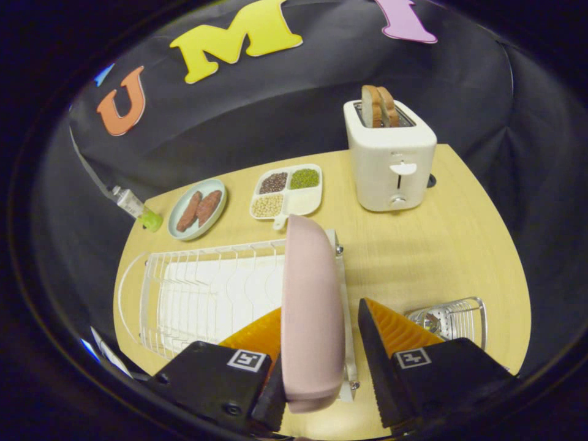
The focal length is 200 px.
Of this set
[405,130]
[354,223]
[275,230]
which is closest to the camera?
[405,130]

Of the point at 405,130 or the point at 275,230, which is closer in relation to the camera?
the point at 405,130

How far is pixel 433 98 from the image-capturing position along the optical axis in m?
0.351

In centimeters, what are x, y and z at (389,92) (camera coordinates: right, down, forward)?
(23.6, -41.2, 37.8)

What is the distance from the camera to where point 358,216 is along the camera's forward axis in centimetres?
36.6

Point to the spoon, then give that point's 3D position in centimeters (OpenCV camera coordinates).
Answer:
(435, 321), at (18.4, 15.9, 18.0)

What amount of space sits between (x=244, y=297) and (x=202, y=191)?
420mm

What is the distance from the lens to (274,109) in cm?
46.9

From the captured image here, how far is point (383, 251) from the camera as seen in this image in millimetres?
305

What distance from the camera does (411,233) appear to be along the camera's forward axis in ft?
0.998

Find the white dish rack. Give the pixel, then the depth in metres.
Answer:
(207,294), 0.352 metres

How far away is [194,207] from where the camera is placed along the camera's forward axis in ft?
1.733

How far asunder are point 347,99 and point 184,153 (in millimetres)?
570

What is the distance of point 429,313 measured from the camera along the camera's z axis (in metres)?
0.187

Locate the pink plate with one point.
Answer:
[312, 306]

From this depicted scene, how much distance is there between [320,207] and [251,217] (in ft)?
0.531

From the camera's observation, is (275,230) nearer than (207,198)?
Yes

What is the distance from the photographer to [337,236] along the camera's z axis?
34.9 cm

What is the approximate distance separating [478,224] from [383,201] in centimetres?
21.2

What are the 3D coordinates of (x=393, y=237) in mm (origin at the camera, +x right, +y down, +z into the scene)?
(173, 35, 313)
